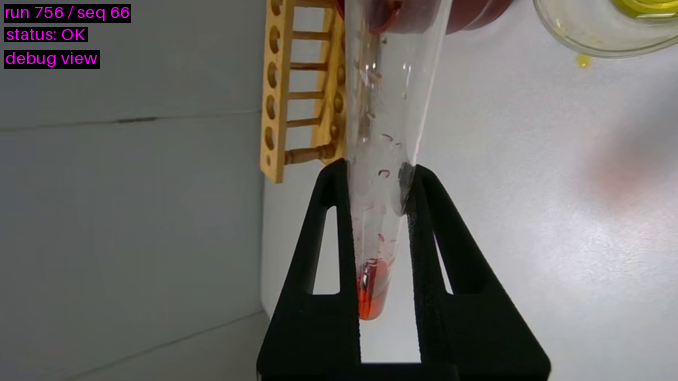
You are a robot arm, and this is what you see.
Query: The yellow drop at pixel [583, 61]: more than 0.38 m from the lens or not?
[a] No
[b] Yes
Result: [a] No
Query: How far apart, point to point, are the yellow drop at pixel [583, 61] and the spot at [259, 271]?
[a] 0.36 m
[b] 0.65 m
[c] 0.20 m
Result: [b] 0.65 m
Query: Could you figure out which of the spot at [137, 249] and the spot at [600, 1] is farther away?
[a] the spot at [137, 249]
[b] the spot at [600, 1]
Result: [a] the spot at [137, 249]
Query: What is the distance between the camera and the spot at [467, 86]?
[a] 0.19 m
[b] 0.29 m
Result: [b] 0.29 m
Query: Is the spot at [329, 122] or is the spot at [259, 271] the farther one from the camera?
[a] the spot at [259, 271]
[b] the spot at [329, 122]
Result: [a] the spot at [259, 271]
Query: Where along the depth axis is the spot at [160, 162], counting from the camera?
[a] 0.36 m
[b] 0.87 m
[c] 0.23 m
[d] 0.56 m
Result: [d] 0.56 m
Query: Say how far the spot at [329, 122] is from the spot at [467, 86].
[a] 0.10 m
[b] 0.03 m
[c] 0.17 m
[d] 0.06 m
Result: [c] 0.17 m
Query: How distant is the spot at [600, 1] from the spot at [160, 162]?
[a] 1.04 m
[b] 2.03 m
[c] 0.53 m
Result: [c] 0.53 m
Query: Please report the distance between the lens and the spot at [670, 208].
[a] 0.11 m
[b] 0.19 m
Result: [b] 0.19 m
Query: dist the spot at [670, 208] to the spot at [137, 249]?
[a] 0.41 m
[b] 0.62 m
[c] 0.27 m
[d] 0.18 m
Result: [b] 0.62 m
